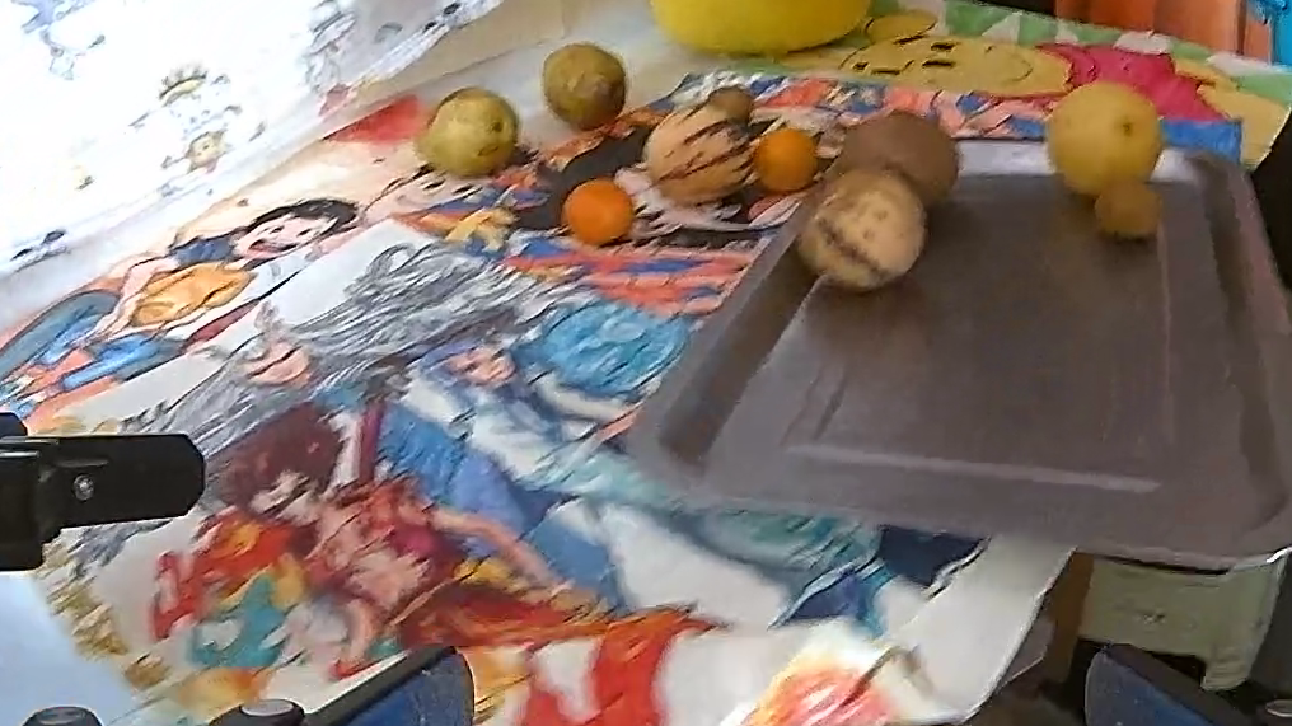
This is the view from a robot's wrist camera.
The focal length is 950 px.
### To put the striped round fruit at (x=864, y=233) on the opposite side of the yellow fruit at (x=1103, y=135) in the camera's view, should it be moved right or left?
right

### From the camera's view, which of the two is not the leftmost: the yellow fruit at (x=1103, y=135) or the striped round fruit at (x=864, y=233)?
the yellow fruit

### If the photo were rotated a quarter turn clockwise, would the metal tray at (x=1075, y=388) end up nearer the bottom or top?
bottom

